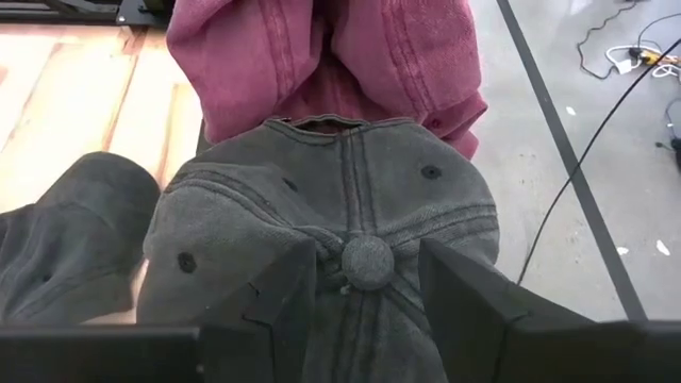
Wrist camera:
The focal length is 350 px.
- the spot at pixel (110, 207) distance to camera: 38.8 cm
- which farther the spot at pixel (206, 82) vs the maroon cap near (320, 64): The maroon cap near (320, 64)
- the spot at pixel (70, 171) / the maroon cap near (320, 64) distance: 37.4 cm
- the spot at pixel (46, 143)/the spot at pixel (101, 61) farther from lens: The spot at pixel (101, 61)
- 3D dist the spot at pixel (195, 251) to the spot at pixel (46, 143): 48.3 cm
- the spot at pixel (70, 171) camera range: 41.5 cm
